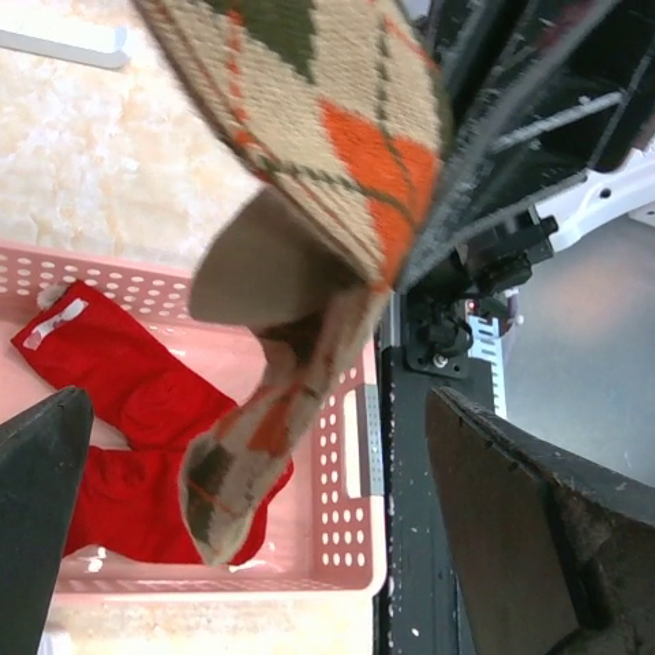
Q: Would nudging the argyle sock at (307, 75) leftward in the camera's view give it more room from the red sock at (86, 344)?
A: no
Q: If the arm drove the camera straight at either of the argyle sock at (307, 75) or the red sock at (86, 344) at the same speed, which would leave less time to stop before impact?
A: the argyle sock
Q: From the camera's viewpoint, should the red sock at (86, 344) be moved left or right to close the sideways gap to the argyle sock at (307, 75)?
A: right
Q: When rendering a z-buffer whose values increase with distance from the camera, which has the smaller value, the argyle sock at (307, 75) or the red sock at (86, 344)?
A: the argyle sock
